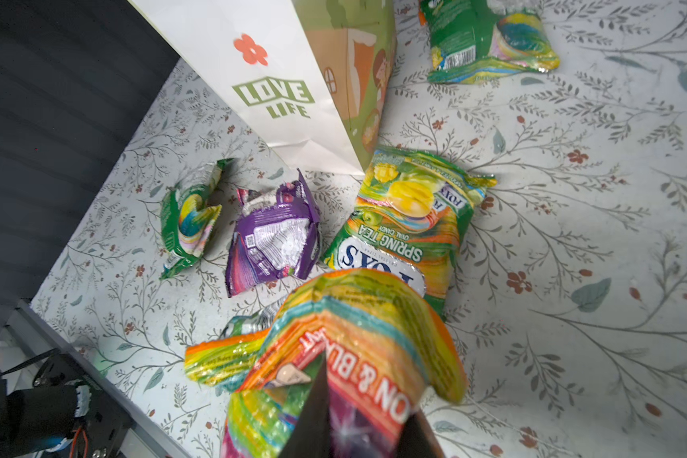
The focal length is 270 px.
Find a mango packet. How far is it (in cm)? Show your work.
Position in the image: (400, 234)
Endpoints: (356, 198), (460, 243)
Span in pixels = sqrt((460 - 356)^2 + (243 - 198)^2) = 113 px
Physical span: about 11.4 cm
Depth = focal length * physical span / span in pixels = 270 * 11.4 / 113 = 27.2 cm
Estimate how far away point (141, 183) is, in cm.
49.5
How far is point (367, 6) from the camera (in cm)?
23.4
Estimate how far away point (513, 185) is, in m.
0.263
